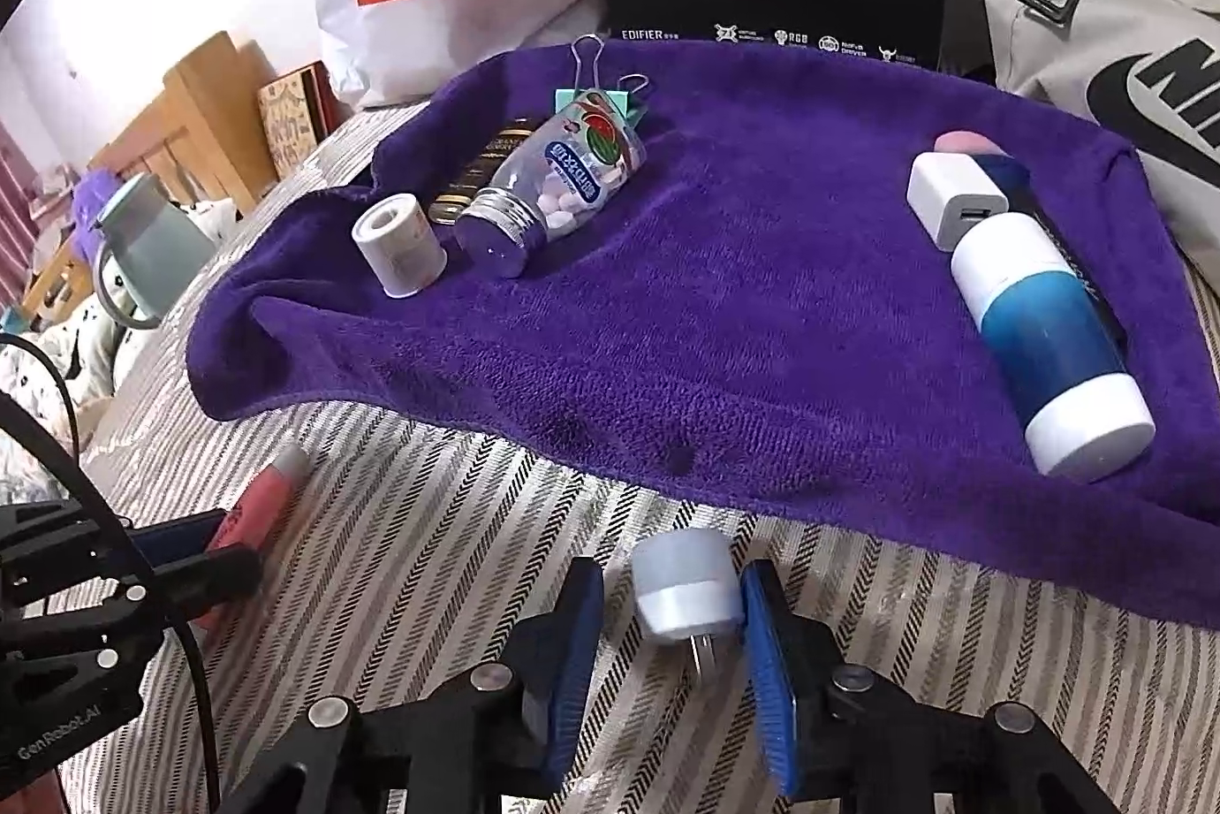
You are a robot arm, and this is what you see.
The span of the small white plug adapter at <685, 578> from edge to edge is 22 millimetres.
The small white plug adapter at <685, 578> appears at a camera distance of 108 millimetres.
